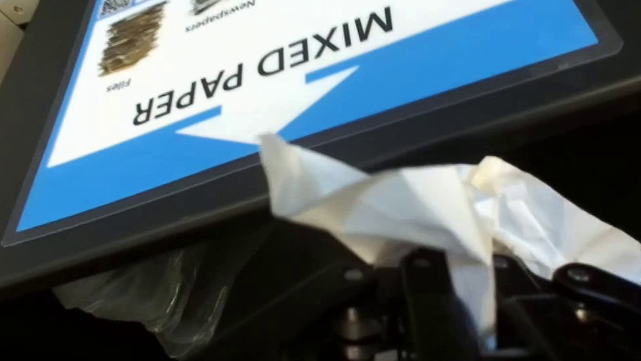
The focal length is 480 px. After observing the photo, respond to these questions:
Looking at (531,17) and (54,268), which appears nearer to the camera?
(531,17)

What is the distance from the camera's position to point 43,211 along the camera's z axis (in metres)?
0.25

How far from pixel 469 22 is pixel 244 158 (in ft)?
0.37

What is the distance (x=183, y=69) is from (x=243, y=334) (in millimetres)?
206

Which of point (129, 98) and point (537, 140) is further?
point (129, 98)

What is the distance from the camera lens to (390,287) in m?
0.12

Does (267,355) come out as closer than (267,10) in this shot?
Yes

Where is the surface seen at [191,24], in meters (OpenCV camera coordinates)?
(-0.077, -0.094, 0.295)

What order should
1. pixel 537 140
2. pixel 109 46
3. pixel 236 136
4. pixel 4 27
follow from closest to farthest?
pixel 537 140 → pixel 236 136 → pixel 109 46 → pixel 4 27

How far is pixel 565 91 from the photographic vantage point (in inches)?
6.72

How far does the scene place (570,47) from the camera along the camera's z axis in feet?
0.58

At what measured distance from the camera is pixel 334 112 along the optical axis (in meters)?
0.21

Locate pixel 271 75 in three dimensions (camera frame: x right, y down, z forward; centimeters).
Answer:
(-2.4, -5.1, 23.8)

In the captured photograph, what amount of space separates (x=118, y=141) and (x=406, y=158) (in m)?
0.16

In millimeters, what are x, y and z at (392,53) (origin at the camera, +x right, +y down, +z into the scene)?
(32, -57, 214)

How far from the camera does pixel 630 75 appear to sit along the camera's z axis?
16.4 cm

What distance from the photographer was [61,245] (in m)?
0.24

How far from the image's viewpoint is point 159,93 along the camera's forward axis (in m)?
0.27

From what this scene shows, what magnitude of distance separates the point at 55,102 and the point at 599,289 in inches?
12.30

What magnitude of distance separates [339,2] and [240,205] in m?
0.12

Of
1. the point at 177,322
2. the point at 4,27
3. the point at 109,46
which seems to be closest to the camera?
the point at 109,46

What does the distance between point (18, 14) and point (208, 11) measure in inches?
27.14

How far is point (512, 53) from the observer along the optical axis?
0.616 feet
